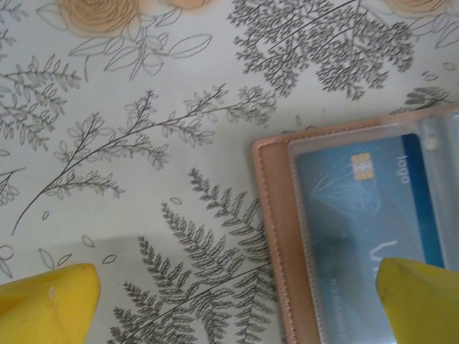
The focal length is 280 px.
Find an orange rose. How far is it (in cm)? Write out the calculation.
Position in the image: (99, 17)
Edges: (62, 17), (135, 17)
Span in the image = 135 - 62 = 73 px
Actual span: about 3.3 cm
Depth = focal length * actual span / span in the image = 280 * 3.3 / 73 = 12.7 cm
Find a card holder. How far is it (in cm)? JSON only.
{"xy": [357, 193], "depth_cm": 11.7}
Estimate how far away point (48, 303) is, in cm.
7.1
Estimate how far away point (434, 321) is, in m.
0.069
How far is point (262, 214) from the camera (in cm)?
12.5
